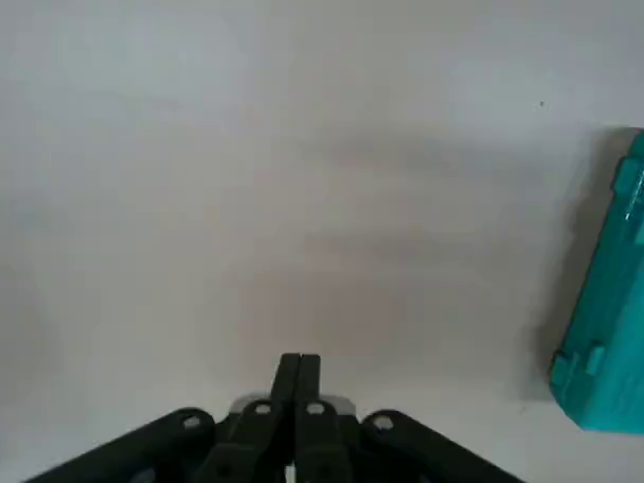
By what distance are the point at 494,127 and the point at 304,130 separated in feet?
0.637

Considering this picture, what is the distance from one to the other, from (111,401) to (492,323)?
47.7cm

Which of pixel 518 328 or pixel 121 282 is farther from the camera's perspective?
pixel 518 328

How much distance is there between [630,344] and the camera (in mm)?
431

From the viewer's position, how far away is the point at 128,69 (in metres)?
0.386

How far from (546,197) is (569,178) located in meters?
0.031

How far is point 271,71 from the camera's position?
0.394 meters

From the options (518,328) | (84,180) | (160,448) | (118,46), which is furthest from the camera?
(518,328)

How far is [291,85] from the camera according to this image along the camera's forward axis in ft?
1.308

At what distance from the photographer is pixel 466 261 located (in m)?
0.464

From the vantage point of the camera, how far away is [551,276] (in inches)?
18.81

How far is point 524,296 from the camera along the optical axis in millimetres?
484

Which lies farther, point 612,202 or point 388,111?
point 612,202

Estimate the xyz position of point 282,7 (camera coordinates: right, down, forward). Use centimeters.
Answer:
(-3.7, -21.5, 37.7)

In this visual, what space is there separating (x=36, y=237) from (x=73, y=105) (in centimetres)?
14.8

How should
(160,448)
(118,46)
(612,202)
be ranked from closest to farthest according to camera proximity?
(160,448) → (118,46) → (612,202)

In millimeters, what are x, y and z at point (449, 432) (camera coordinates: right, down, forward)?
(171, 257, 547)

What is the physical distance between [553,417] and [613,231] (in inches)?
10.79

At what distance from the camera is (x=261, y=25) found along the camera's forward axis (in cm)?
38.1

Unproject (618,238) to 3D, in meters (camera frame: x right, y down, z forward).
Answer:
(0.316, -0.003, 0.434)

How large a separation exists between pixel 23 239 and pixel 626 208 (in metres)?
0.634

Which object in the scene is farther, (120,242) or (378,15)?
(120,242)

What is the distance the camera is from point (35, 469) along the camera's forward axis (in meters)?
0.534
